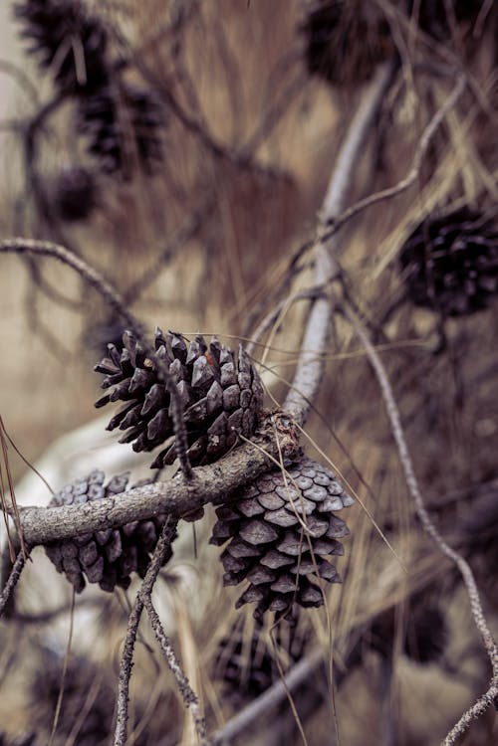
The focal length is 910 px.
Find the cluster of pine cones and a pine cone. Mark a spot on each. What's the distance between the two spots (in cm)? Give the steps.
Cluster of pine cones: at (214, 423), depth ≈ 36.1 cm
Pine cone: at (197, 387), depth ≈ 36.3 cm
Offset in the image plane ≈ 1.6 cm
Depth offset = 36.3 - 36.1 = 0.2 cm
Distance = √(offset in the image plane² + depth offset²) = √(1.6² + 0.2²) = 1.6 cm
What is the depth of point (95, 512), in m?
0.341
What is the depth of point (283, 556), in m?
0.362
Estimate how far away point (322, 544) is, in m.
0.364
